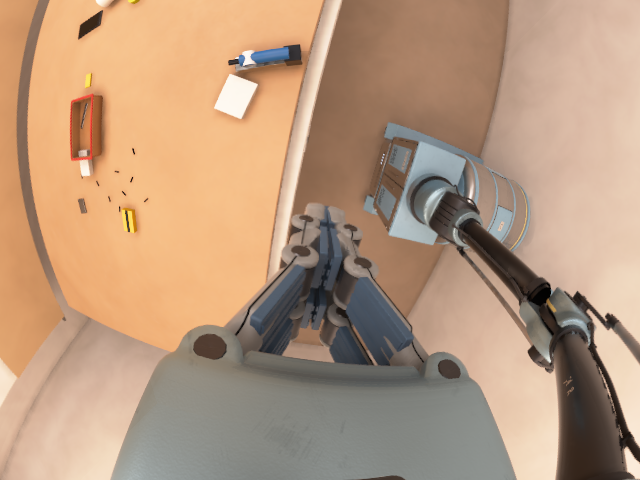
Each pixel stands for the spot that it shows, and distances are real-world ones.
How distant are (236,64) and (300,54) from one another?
0.15 m

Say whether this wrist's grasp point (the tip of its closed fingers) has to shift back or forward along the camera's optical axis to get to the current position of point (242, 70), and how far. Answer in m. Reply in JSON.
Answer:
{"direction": "forward", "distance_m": 0.294}

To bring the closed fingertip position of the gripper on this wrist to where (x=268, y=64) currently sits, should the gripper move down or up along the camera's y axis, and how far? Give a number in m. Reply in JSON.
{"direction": "up", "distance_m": 0.405}

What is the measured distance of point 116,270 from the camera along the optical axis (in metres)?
0.73

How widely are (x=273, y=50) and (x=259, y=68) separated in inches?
2.72

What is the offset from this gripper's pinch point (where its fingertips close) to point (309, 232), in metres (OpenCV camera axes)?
(-0.004, -0.010, -0.034)

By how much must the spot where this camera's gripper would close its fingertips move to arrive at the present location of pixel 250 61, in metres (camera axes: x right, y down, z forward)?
(-0.149, -0.391, 0.256)

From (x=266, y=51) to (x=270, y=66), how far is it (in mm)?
52

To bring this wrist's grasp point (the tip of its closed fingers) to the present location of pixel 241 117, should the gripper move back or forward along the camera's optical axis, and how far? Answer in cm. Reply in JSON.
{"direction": "forward", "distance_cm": 35.6}

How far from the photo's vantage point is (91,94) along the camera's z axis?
0.39m

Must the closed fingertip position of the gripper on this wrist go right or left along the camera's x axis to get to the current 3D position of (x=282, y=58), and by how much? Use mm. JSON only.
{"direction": "left", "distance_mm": 80}

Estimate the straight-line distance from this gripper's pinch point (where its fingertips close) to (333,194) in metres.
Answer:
1.38

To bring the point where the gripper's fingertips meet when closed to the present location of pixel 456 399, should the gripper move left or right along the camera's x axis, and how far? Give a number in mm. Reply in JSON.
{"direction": "right", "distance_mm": 34}

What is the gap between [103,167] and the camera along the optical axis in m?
0.54

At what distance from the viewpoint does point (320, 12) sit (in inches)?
15.96

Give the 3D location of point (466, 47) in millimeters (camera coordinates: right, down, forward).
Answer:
(956, -1256, 1005)

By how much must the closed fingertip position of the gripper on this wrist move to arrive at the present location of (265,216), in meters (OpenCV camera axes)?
(-0.148, -0.070, 0.496)

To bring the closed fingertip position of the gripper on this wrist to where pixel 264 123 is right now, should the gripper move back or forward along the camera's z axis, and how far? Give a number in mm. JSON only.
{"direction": "forward", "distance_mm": 382}

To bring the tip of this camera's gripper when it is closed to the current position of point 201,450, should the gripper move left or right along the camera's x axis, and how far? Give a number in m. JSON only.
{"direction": "left", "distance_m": 0.018}

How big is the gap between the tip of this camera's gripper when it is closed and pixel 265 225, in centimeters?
53.2
